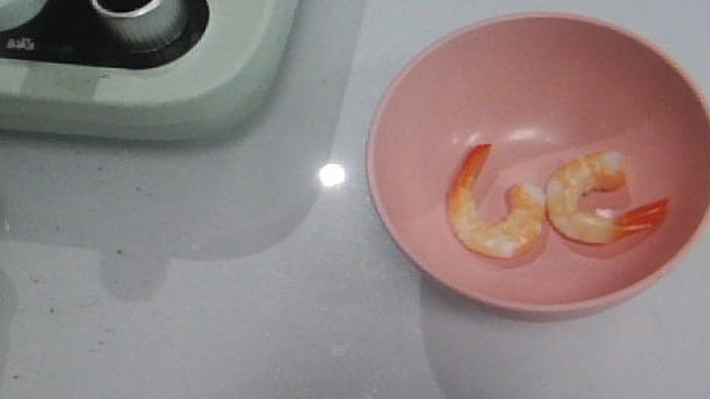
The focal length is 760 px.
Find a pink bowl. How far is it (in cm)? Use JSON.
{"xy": [548, 87], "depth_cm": 34.0}
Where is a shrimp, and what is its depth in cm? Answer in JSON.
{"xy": [511, 237], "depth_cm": 33.0}
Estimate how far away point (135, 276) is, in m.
0.342
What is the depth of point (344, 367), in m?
0.321
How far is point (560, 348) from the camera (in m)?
0.322
